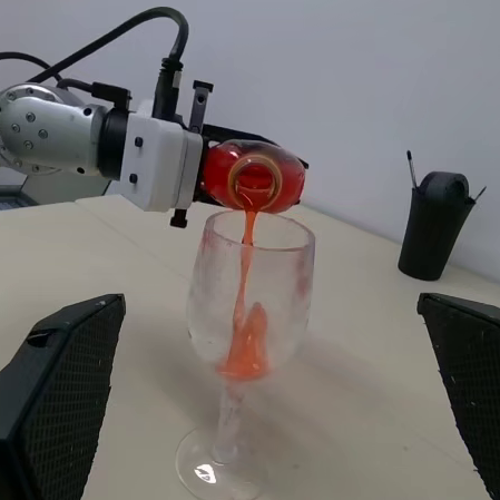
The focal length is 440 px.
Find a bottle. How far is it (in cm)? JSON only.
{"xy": [248, 175], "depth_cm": 24.6}
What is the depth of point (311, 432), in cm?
35.1
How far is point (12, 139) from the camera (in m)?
0.28
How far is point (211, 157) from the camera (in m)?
0.26
